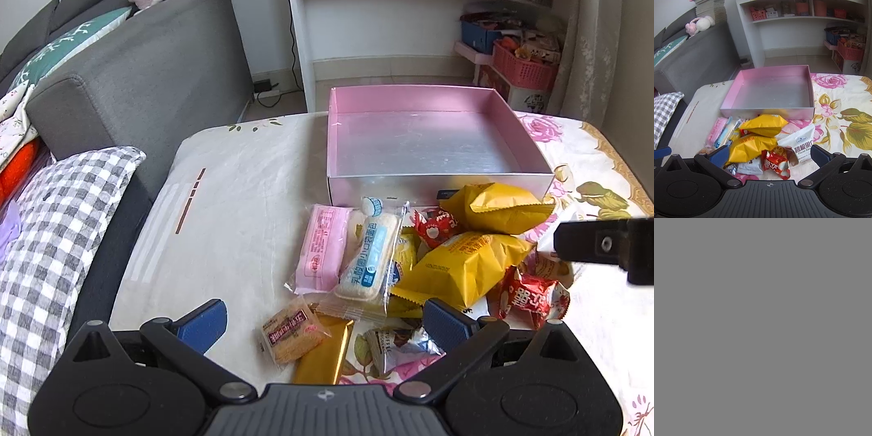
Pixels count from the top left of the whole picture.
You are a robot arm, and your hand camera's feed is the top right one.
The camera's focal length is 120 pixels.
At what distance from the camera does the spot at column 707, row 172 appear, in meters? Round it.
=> 0.07 meters
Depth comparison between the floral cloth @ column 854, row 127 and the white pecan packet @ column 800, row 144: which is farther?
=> the floral cloth
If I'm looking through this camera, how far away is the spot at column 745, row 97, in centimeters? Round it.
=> 41 centimeters
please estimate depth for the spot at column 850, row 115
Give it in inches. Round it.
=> 11 inches
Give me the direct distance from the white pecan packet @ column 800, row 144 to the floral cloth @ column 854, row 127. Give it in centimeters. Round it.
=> 17 centimeters
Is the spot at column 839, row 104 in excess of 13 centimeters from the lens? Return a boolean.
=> true
